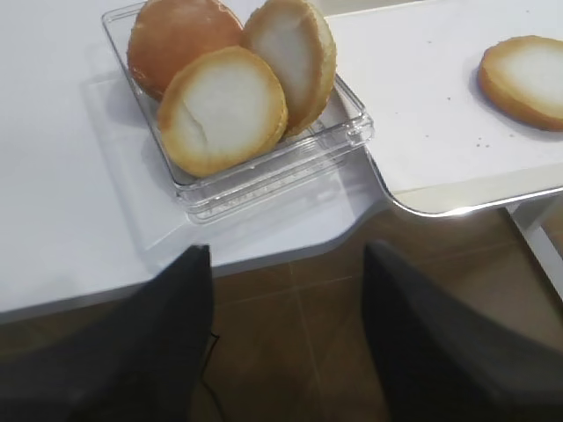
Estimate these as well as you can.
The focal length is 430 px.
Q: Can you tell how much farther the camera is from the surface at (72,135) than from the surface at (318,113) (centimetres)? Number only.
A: 5.4
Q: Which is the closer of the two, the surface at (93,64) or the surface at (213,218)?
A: surface at (213,218)
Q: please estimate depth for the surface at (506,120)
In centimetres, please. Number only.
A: 36.2
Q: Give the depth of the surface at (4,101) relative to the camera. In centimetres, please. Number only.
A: 36.4
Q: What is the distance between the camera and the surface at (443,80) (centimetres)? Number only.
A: 38.6
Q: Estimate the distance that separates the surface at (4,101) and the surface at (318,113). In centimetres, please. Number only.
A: 26.8
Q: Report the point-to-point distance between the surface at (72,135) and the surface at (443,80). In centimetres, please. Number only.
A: 31.8
